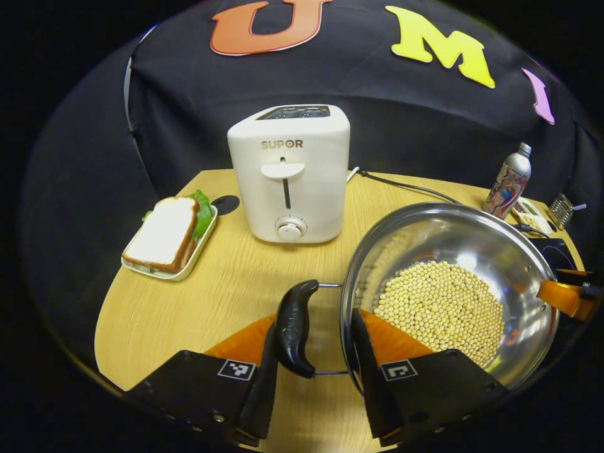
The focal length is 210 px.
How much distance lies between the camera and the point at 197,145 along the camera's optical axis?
0.426 meters

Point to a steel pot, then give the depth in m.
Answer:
(477, 233), 0.165 m

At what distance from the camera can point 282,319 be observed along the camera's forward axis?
0.111 m

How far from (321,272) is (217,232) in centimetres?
15.3

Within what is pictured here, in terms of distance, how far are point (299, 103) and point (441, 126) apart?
35.9 centimetres

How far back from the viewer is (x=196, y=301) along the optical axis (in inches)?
7.12

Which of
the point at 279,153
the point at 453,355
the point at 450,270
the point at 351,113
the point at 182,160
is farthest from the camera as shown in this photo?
the point at 182,160

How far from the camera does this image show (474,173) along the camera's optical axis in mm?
426

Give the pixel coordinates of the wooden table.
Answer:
(226, 283)

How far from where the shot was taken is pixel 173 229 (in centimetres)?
21.4

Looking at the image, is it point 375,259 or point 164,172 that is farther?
point 164,172

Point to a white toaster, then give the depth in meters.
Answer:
[289, 175], 0.162 meters

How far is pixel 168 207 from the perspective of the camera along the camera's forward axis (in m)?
0.241

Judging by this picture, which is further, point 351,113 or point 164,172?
point 164,172

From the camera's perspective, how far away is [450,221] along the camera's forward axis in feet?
0.570

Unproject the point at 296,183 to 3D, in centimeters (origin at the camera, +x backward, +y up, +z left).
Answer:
(-17.5, 4.3, 0.6)

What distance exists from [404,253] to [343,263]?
0.224ft

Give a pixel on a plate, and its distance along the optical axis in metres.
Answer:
(185,271), 0.197 metres

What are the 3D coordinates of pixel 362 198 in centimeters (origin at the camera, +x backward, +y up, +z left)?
(-31.0, 5.2, -9.7)

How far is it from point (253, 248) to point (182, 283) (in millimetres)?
102

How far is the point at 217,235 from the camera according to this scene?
254 millimetres
